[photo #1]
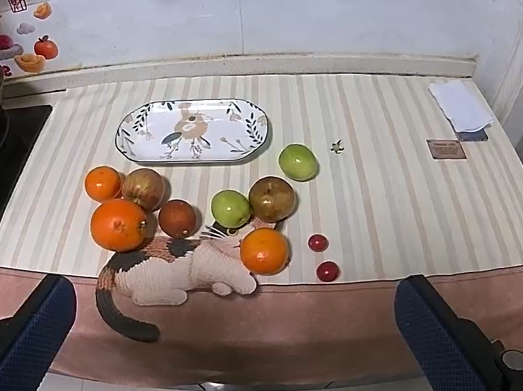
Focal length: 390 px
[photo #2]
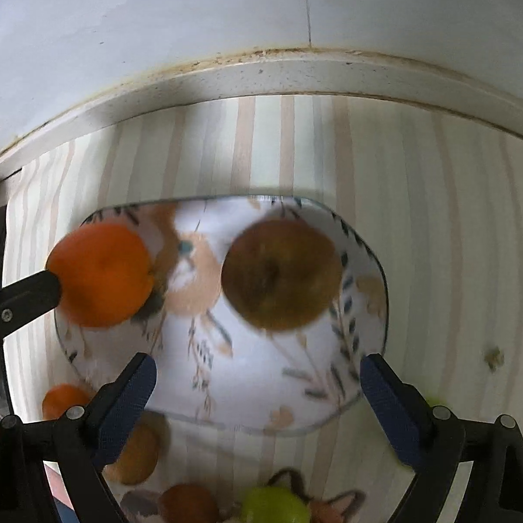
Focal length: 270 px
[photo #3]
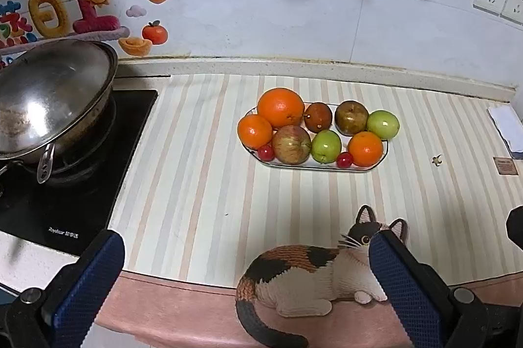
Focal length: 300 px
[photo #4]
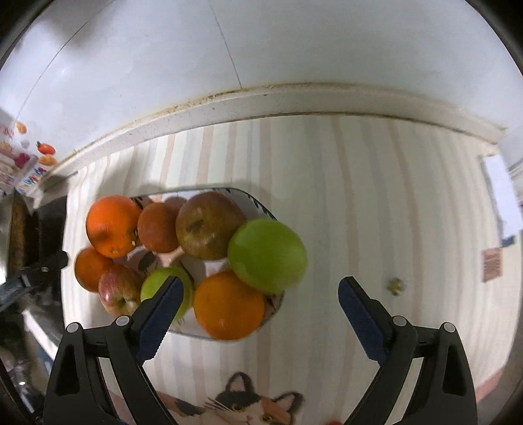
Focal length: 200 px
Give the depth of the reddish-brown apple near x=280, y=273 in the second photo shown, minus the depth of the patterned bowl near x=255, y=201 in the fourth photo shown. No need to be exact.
-7 cm
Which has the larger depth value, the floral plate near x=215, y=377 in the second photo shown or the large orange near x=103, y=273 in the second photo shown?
the floral plate
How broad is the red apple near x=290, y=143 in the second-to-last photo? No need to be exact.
~7 cm
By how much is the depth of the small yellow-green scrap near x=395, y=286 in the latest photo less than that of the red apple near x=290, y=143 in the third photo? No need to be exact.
30 cm
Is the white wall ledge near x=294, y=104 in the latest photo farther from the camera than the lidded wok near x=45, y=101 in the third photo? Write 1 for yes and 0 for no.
0
